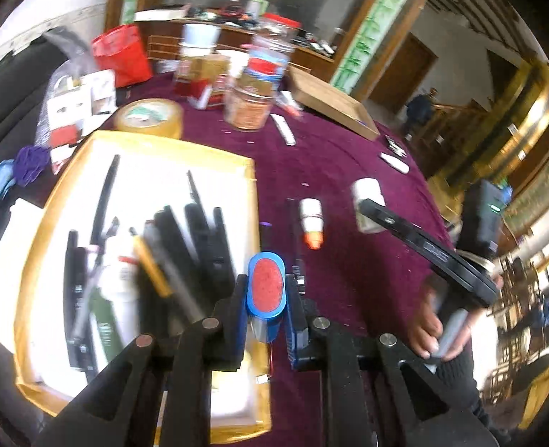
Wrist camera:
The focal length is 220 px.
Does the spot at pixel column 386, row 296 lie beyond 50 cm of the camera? No
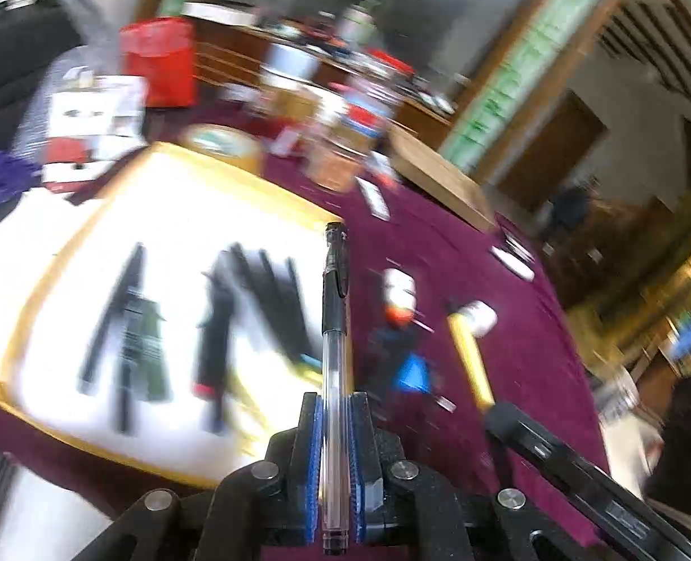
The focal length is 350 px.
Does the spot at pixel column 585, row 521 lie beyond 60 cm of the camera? No
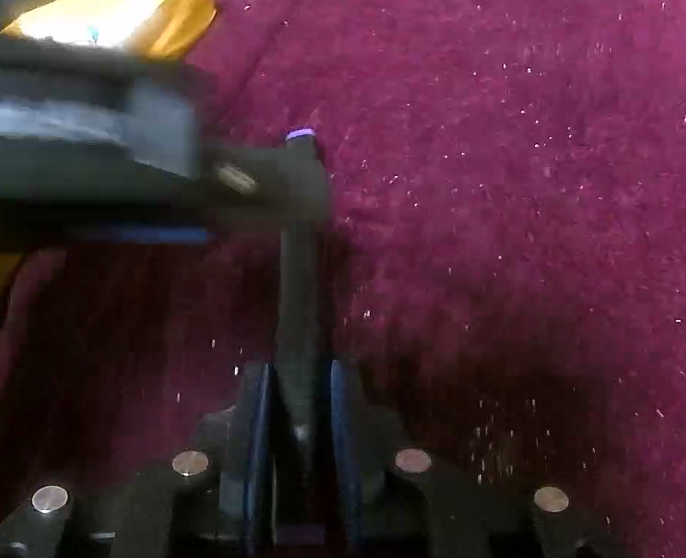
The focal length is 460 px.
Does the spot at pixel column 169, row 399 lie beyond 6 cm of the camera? Yes
